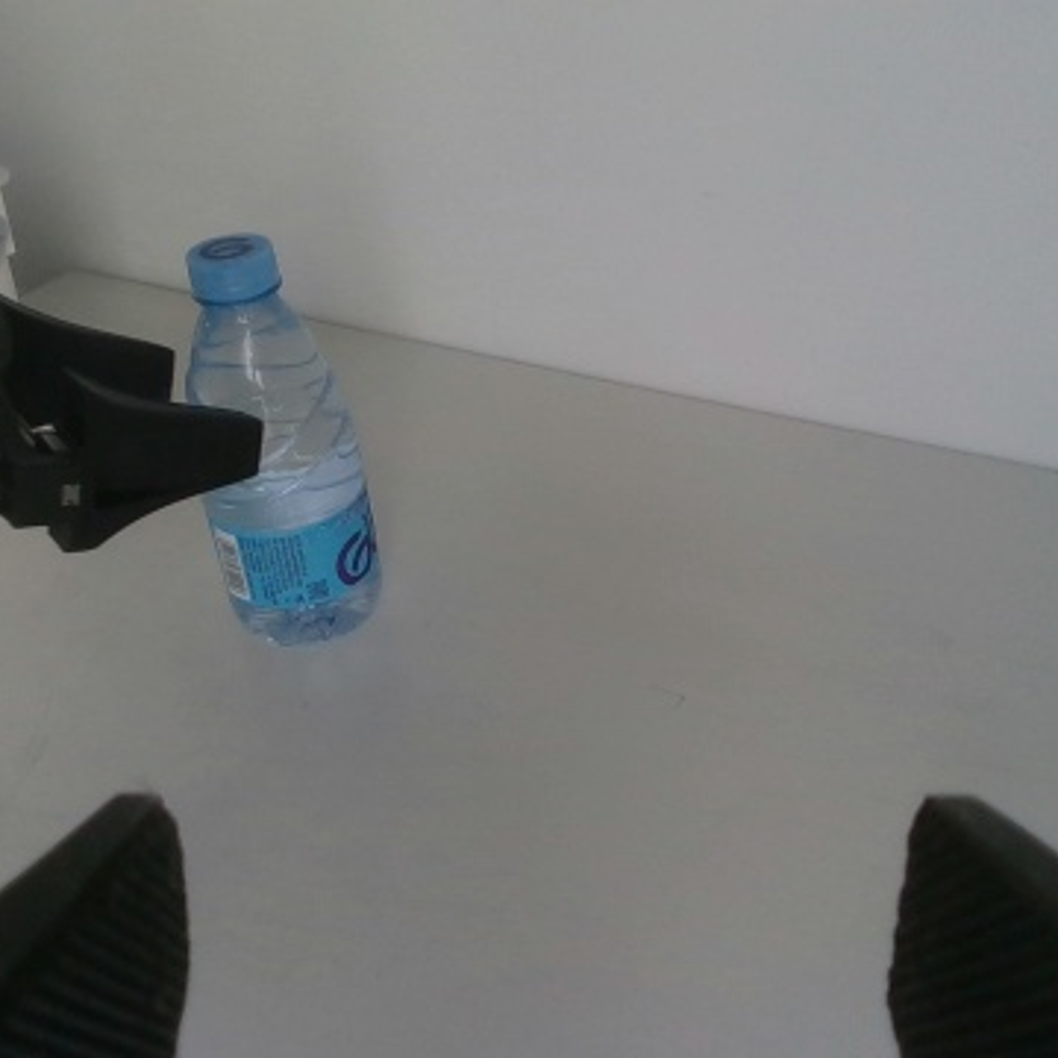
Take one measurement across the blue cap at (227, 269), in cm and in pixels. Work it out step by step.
Physical size ≈ 3.1 cm
Endpoints: (189, 277), (276, 260)
Apparent size = √((276 - 189)² + (277 - 260)²) = 89 px
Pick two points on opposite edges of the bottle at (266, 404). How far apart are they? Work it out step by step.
Physical size ≈ 16.4 cm
Endpoints: (233, 237), (313, 638)
Apparent size = √((313 - 233)² + (638 - 237)²) = 409 px
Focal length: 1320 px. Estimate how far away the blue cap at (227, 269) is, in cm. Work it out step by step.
Depth = focal length × physical size / apparent size = 1320 × 3.1 / 89 = 46.0 cm
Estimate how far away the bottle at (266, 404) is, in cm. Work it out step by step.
Depth = focal length × physical size / apparent size = 1320 × 16.4 / 409 = 52.9 cm
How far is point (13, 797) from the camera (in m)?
0.489
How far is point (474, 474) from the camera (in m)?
0.650
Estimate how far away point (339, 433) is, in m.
0.514
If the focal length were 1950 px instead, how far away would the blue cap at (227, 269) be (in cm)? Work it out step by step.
Depth = focal length × physical size / apparent size = 1950 × 3.1 / 89 = 67.9 cm
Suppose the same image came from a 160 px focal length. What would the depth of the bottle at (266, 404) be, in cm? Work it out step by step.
Depth = focal length × physical size / apparent size = 160 × 16.4 / 409 = 6.4 cm
